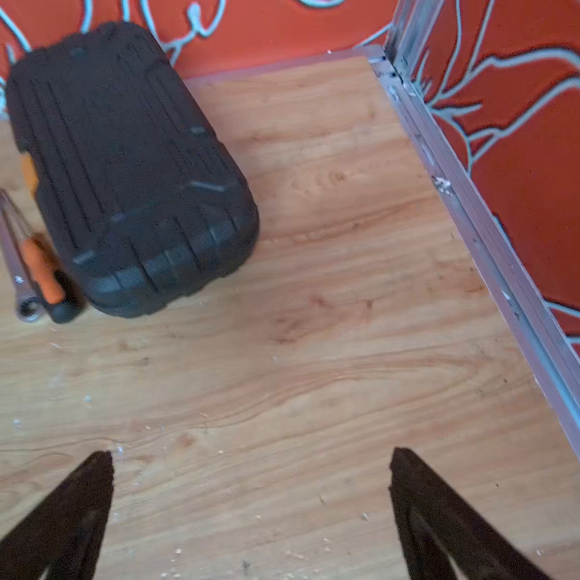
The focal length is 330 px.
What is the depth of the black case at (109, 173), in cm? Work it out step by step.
Physical span: about 13.1 cm
Edges: (39, 208), (208, 124)
Span in the image = sqrt((208 - 39)^2 + (208 - 124)^2) = 189 px
Distance = focal length * physical span / span in the image = 330 * 13.1 / 189 = 22.9 cm
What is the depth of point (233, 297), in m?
0.269
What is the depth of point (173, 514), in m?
0.214
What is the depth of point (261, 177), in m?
0.312
